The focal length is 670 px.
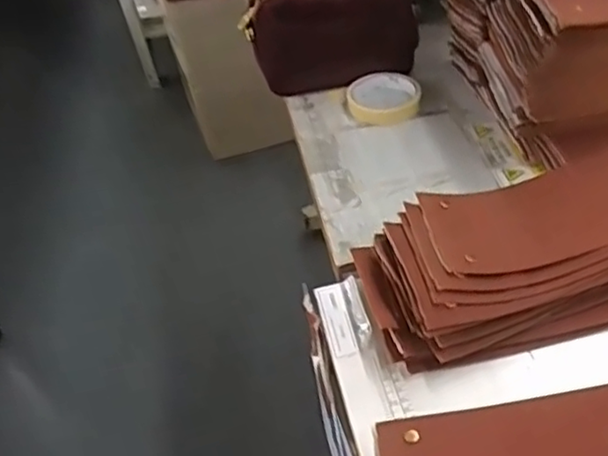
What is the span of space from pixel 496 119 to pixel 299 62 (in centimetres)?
24.6

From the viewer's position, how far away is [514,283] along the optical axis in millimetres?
549

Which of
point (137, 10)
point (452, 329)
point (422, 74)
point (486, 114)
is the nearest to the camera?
point (452, 329)

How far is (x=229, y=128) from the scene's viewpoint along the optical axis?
5.832 ft

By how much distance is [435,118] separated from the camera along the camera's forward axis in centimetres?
79.1

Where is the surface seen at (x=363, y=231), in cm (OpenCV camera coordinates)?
(6.0, 0.4, 66.8)

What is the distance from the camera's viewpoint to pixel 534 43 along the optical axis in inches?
24.27

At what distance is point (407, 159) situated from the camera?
74.2 cm

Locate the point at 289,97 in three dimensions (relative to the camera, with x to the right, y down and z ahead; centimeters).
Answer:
(-1.4, -15.9, 84.6)

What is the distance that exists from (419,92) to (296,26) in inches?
6.34

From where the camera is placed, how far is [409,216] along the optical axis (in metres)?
0.593

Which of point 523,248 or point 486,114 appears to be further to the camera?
point 486,114

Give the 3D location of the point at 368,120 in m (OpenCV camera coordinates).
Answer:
(0.078, -0.128, 0.801)

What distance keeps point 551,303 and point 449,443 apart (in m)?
0.151

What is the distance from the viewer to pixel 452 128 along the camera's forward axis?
2.541ft

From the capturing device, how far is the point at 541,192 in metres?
0.600

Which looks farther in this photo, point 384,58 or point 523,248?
point 384,58

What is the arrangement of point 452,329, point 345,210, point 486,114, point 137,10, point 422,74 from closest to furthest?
1. point 452,329
2. point 345,210
3. point 486,114
4. point 422,74
5. point 137,10

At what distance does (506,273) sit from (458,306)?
0.165ft

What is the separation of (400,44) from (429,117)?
11.8 cm

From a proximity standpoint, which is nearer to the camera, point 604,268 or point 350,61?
point 604,268

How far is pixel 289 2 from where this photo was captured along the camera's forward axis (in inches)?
31.21

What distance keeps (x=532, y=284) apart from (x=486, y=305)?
46 millimetres
